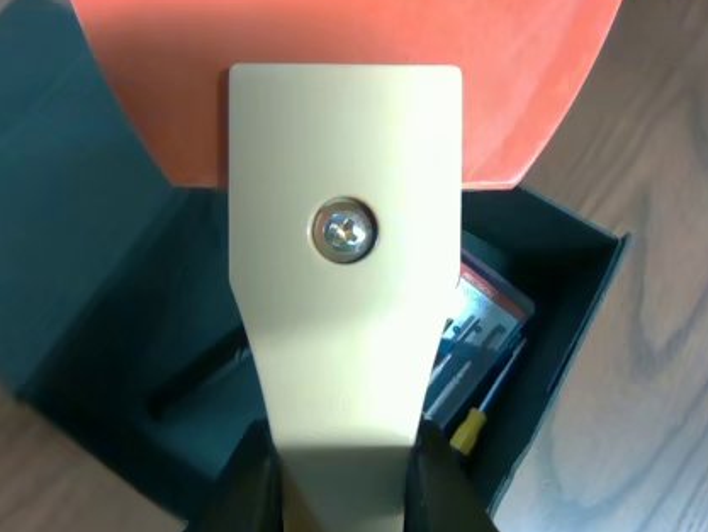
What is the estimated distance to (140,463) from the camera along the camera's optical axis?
0.276 m

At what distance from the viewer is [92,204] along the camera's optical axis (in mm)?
269

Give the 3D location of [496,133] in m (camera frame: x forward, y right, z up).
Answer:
(0.075, 0.020, 0.018)

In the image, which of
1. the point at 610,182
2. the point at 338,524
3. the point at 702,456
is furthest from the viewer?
the point at 610,182

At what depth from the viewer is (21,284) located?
10.22 inches

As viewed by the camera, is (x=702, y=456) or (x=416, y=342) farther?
(x=702, y=456)

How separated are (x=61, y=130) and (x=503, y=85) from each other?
0.326m

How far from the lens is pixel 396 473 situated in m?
0.082

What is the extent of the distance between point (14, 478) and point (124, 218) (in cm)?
15.6

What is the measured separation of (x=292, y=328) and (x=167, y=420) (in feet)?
0.814

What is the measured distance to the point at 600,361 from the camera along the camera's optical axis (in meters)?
0.307

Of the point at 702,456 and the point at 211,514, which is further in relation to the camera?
the point at 702,456

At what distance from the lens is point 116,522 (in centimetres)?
28.2

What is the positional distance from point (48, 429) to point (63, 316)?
100mm

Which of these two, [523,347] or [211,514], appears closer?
[211,514]

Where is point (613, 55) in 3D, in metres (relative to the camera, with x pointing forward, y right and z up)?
(0.373, 0.178, 0.144)

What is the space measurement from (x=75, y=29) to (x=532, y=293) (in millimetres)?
353

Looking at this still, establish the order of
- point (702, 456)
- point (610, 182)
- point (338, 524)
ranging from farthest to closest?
point (610, 182) → point (702, 456) → point (338, 524)

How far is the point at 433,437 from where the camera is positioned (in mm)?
84

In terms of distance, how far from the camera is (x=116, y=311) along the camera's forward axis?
0.811ft

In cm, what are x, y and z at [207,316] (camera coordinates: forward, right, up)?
(31.3, -8.3, -2.9)

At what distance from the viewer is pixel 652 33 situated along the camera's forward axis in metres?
0.379

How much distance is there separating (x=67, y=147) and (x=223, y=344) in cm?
14.3
